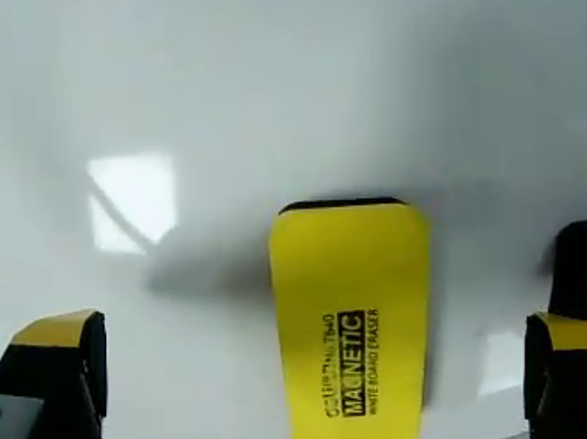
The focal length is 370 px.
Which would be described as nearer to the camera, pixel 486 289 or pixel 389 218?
pixel 389 218

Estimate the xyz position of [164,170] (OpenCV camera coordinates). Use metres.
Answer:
(-0.048, -0.017, 0.133)

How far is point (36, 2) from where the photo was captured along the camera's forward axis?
119 millimetres

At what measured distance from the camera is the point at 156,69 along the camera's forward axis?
126 millimetres

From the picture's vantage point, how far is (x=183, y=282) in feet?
0.464

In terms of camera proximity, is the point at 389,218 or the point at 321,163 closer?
the point at 389,218

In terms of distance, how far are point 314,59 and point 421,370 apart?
117 millimetres

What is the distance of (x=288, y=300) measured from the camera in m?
0.115

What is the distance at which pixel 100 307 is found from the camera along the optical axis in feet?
0.478

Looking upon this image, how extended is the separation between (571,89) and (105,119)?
0.196 metres

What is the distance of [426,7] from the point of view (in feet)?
0.388

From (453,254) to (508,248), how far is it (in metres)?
0.026

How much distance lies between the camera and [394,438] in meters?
0.124

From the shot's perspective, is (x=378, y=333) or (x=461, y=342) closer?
(x=378, y=333)

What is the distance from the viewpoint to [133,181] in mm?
134

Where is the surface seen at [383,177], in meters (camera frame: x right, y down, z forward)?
(0.033, -0.015, 0.132)

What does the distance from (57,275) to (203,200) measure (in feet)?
0.267
